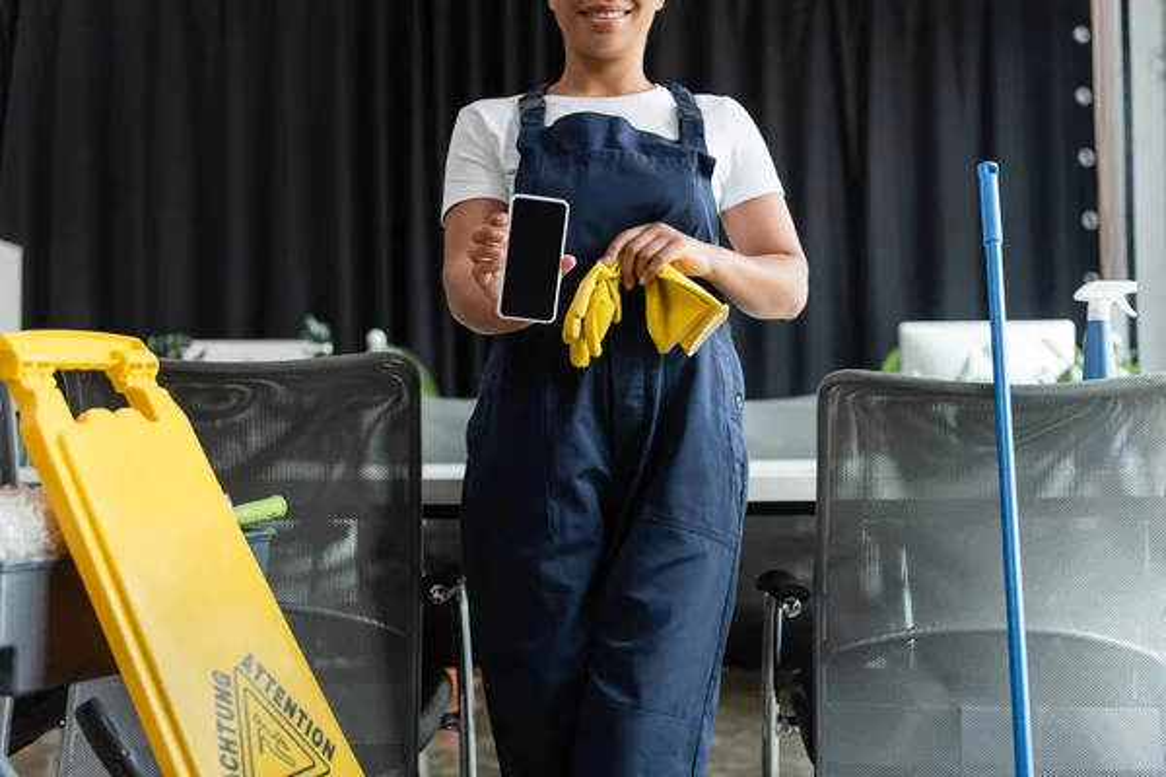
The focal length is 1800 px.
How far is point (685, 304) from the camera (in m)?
2.143
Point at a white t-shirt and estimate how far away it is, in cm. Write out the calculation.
Location: (644, 113)
Edges: (449, 144), (764, 140)
Apparent span = sqrt((764 - 449)^2 + (144 - 140)^2) = 315 px
Actual span ≈ 40.9 cm
Distance from the camera = focal length * actual span / apparent span = 1800 * 40.9 / 315 = 233.7 cm
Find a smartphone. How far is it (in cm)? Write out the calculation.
Location: (533, 259)
Edges: (525, 321), (541, 197)
Apparent span = sqrt((541 - 525)^2 + (321 - 197)^2) = 125 px
Actual span ≈ 14.7 cm
Distance from the camera = focal length * actual span / apparent span = 1800 * 14.7 / 125 = 211.7 cm
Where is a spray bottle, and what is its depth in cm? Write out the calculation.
Location: (1100, 323)
Edges: (1095, 379), (1108, 280)
Apparent span = sqrt((1108 - 1095)^2 + (379 - 280)^2) = 100 px
Actual span ≈ 15.3 cm
Distance from the camera = focal length * actual span / apparent span = 1800 * 15.3 / 100 = 275.4 cm
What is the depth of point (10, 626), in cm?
163.7
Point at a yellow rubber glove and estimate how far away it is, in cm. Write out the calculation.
Location: (593, 313)
Edges: (576, 366), (609, 267)
Apparent span = sqrt((609 - 576)^2 + (366 - 267)^2) = 104 px
Actual span ≈ 12.4 cm
Distance from the camera = focal length * actual span / apparent span = 1800 * 12.4 / 104 = 214.6 cm
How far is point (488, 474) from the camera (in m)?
2.235
